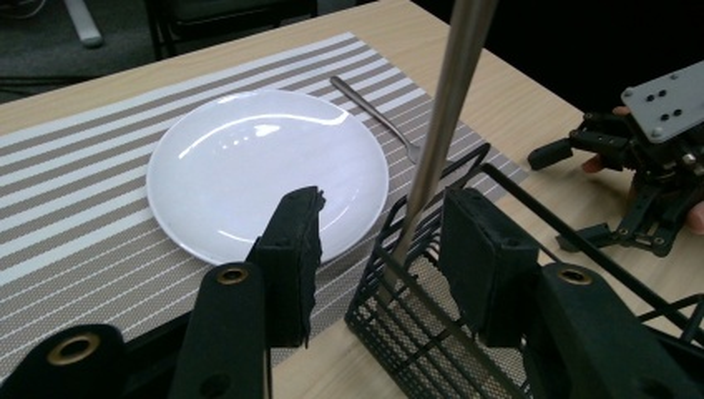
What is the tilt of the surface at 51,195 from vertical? ~90 degrees
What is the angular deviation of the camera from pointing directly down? ~37 degrees
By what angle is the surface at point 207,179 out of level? ~2 degrees
